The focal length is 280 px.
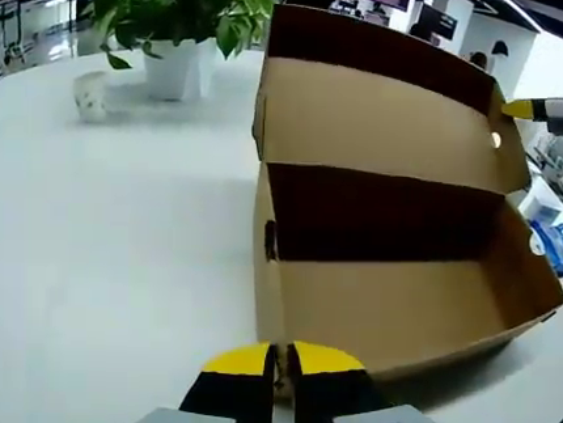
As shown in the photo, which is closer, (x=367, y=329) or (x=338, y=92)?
(x=367, y=329)

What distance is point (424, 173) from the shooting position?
244mm

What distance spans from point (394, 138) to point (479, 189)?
101 millimetres

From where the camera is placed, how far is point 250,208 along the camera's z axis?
0.30m

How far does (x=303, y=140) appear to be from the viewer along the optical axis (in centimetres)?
23.4

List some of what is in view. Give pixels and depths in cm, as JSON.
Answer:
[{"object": "small white cup", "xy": [89, 96], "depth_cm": 36.7}, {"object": "potted plant", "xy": [177, 8], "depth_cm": 32.1}, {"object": "brown cardboard shoe box", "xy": [393, 263], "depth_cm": 24.4}, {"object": "white table", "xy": [53, 250], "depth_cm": 21.4}]

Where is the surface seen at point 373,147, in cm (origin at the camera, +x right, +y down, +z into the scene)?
(8.5, -6.0, 24.2)

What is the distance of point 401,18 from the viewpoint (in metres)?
3.69

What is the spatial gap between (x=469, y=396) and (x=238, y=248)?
27.1 cm

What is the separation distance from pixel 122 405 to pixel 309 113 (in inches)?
11.33

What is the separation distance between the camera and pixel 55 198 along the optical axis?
0.26m

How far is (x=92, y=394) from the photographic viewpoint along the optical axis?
5.32 inches

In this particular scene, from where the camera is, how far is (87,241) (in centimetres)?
23.2

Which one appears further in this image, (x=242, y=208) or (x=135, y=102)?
(x=135, y=102)

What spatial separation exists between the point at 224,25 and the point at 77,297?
0.39m

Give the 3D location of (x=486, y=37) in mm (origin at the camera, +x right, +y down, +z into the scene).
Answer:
(4560, -3984, 3976)

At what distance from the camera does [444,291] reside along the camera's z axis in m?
0.23

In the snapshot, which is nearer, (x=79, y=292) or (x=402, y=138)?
(x=79, y=292)
